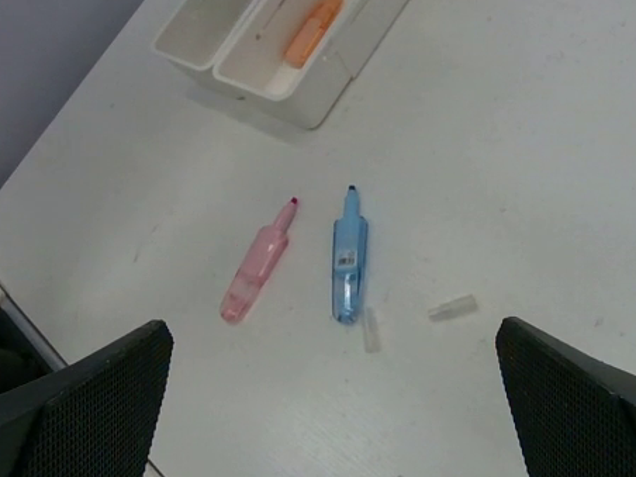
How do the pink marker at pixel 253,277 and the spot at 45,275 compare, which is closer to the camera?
The pink marker at pixel 253,277 is closest.
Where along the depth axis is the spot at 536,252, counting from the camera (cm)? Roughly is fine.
Close to 37 centimeters.
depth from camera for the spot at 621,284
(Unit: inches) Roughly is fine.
About 13 inches.
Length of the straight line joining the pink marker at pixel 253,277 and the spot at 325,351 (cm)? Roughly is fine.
roughly 9 centimeters
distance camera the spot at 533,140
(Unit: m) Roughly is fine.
The spot at 533,140 sits about 0.41 meters away.
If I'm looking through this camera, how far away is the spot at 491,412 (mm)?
Maybe 343 millimeters.
